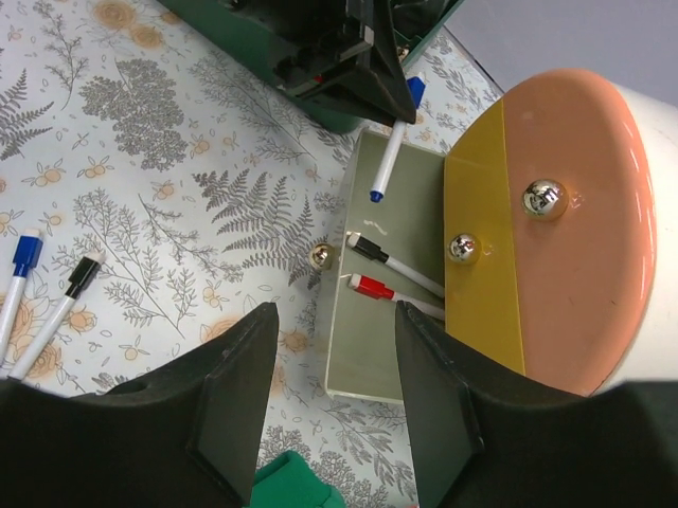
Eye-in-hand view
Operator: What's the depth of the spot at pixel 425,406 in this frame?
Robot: Around 9.6 centimeters.
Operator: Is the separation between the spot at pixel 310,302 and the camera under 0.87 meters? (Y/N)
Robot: Y.
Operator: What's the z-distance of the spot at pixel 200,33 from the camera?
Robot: Around 45.3 centimeters.
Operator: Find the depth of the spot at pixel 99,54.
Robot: Around 41.1 centimeters.
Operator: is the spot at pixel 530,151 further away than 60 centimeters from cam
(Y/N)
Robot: N.
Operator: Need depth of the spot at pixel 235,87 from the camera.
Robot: Around 44.2 centimeters.
